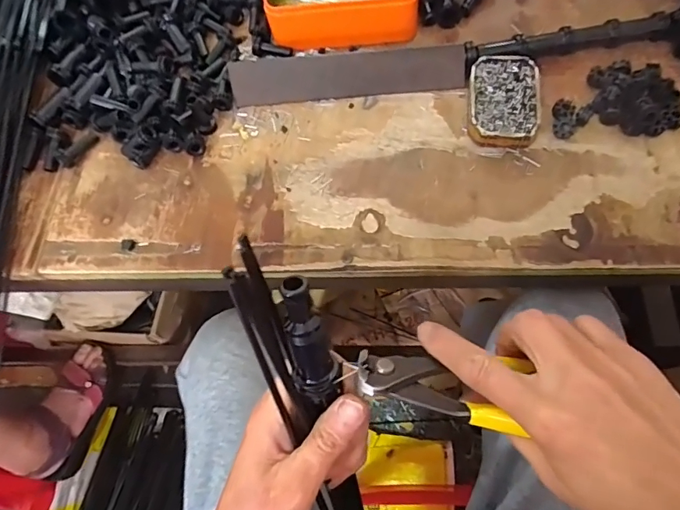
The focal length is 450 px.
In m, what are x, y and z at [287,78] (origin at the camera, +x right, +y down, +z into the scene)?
(-0.049, -0.167, 0.436)

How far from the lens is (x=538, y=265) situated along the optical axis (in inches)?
13.79

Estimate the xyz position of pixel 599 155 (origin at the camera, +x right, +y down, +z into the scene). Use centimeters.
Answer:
(22.8, -8.8, 37.9)

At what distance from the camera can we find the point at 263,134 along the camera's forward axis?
0.43 meters

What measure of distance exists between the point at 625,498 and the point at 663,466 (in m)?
0.02

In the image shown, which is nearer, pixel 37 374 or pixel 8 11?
pixel 8 11

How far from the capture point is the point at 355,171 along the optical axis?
0.41 meters

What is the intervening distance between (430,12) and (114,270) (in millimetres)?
379

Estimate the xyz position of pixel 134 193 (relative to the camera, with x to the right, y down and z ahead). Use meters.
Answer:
(-0.179, -0.054, 0.418)

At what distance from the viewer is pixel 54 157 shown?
0.43 meters

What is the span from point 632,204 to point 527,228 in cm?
8.9

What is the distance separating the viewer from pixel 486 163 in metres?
0.39

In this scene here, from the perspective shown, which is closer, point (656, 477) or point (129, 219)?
point (656, 477)

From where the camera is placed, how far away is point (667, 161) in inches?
14.38

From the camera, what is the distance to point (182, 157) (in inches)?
16.80

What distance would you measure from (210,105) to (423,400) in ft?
1.09

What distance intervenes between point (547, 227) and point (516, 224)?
2.5 cm

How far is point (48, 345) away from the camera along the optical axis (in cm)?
96.3

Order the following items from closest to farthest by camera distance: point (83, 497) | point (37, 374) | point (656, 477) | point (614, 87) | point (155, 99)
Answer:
1. point (656, 477)
2. point (614, 87)
3. point (155, 99)
4. point (83, 497)
5. point (37, 374)

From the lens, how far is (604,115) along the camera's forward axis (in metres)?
0.38

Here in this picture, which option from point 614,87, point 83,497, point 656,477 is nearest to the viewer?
point 656,477

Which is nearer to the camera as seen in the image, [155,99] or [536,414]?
[536,414]

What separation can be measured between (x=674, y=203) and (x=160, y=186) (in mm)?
440
